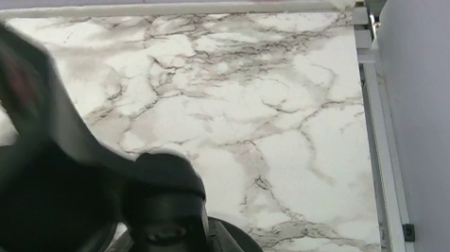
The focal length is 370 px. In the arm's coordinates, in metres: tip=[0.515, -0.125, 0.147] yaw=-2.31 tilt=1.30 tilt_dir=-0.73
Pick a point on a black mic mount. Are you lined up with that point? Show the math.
Black mic mount: at (166, 200)
Spot straight below the gripper: (177, 230)
Offset right in the picture ≈ 0.005 m, ignoring height (the point only appears left of the landing spot because of the viewpoint)
Offset up in the picture ≈ -0.010 m, ignoring height (the point only appears above the landing spot because of the viewpoint)
Picture right, in the arm's axes = (cos(yaw), sin(yaw)) = (cos(-2.31), sin(-2.31)) = (-0.674, -0.739)
Picture up, in the arm's axes = (-sin(yaw), cos(yaw)) = (0.739, -0.674)
Move = offset right × picture right + offset up × picture up = 0.005 × (-0.674, -0.739) + (-0.010) × (0.739, -0.674) = (-0.011, 0.003) m
New position = tip + move = (0.515, -0.125) + (-0.011, 0.003) = (0.504, -0.122) m
Length of the move = √((-0.011)² + 0.003²) = 0.011 m
Lined up (within 0.02 m)? 0.011 < 0.02, so yes
